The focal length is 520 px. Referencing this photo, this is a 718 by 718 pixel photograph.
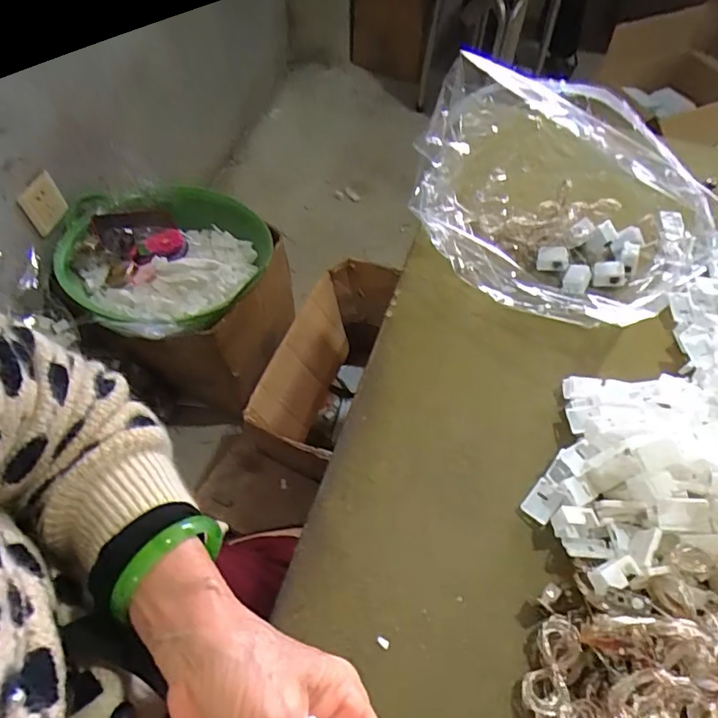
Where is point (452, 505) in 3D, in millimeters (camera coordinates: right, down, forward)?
(66, 104, 369)

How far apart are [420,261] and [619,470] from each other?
0.25 metres

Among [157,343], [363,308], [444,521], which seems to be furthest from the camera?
[363,308]

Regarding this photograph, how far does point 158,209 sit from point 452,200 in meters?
0.84

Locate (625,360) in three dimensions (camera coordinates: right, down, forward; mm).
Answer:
(226, 1, 441)

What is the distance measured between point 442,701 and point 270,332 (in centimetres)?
86.5

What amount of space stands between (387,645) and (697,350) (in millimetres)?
322

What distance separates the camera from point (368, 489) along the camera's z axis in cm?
36.5

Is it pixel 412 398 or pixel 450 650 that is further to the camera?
pixel 412 398

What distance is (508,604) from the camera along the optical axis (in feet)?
1.08

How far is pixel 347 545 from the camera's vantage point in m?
0.34

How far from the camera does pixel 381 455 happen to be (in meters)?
0.38

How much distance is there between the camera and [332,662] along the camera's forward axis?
269 mm

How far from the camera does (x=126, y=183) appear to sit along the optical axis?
1.09m

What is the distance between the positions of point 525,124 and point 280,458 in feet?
2.05

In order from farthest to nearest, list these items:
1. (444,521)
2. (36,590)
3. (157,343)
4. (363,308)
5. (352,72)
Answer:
1. (352,72)
2. (363,308)
3. (157,343)
4. (444,521)
5. (36,590)

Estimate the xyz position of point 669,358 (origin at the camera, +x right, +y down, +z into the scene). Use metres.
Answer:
(0.265, 0.000, 0.444)

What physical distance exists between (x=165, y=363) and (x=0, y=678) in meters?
0.84

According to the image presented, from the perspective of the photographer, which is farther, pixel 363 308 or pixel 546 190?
pixel 363 308

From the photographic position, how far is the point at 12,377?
289mm

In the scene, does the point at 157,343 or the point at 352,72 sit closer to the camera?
the point at 157,343

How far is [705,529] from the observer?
1.016 ft

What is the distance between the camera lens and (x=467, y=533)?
356 millimetres
